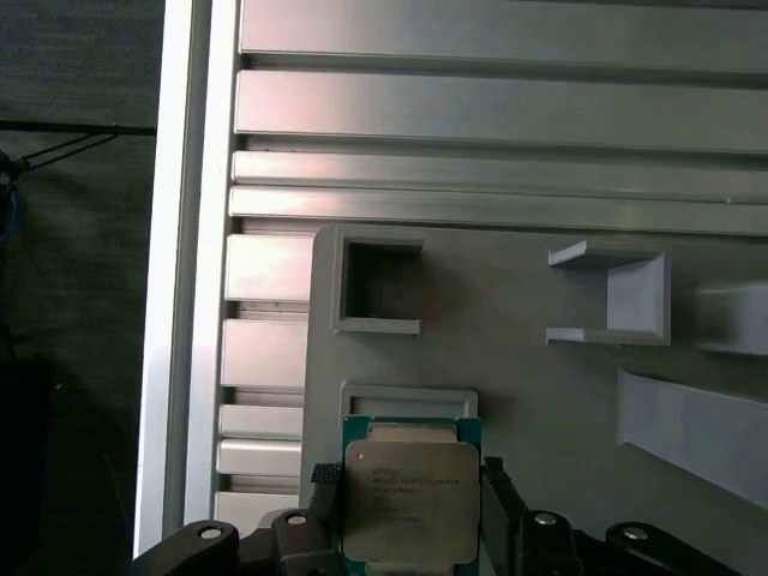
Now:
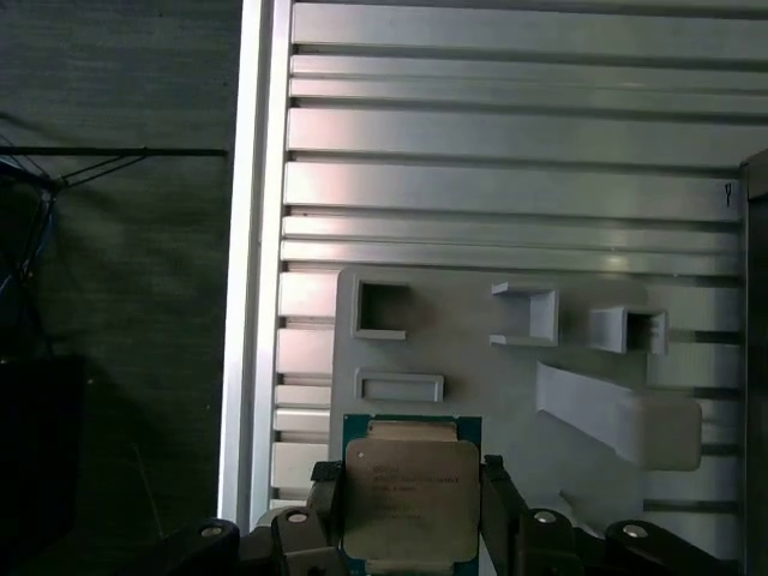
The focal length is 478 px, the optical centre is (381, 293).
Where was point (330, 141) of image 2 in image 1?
[303, 39]
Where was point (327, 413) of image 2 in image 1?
[295, 447]
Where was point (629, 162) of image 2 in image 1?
[751, 70]
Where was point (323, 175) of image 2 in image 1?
[293, 91]
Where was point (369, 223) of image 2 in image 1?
[362, 162]
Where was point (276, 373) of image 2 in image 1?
[221, 387]
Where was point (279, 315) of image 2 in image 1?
[226, 298]
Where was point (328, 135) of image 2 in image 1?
[300, 30]
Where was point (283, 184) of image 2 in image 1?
[234, 103]
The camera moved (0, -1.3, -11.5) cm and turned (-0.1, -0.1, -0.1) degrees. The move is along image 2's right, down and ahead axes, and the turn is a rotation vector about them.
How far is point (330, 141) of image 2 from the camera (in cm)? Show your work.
Match in image 1: (303, 39)
Lens distortion: small
Without the rotation = (303, 39) rotated by (0.1, 0.1, 0.1) degrees = (304, 38)
Disparity in y = 38 - 141 = -103 px
Pixels from centre = 38 - 293 = -255 px
Depth = (focal length * move down - pixels from centre * move ahead) / disparity = (478 * (-1.3) - (-255) * (-11.5)) / (-103) = (-621.4 - 2932.5) / (-103) = -3553.9 / (-103) = 34.5 cm
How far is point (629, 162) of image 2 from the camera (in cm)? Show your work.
Match in image 1: (751, 70)
Lens distortion: small
Without the rotation = (751, 70) rotated by (0.1, 0.1, 0.1) degrees = (753, 69)
Disparity in x = 753 - 629 = 124 px
Pixels from centre = 753 - 381 = 372 px
Depth = (focal length * move right - pixels from centre * move ahead) / disparity = (478 * 0 - 372 * (-11.5)) / 124 = (0 - (-4278)) / 124 = 4278 / 124 = 34.5 cm
